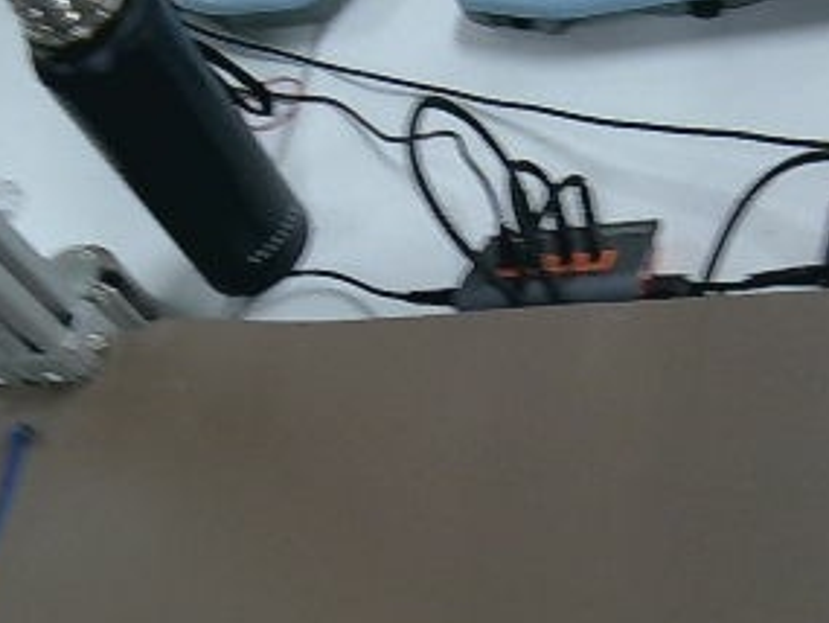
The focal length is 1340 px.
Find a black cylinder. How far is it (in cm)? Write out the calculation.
Position in the image: (152, 97)
Edge pixels: (90, 140), (211, 65)
Span in the image = √((211 − 90)² + (140 − 65)²) = 142 px
True span ≈ 6.3 cm
Distance = focal length × true span ÷ span in the image = 1340 × 6.3 ÷ 142 = 59.5 cm
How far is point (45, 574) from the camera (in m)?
0.534
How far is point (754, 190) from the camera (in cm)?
58.6
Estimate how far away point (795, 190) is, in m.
0.585
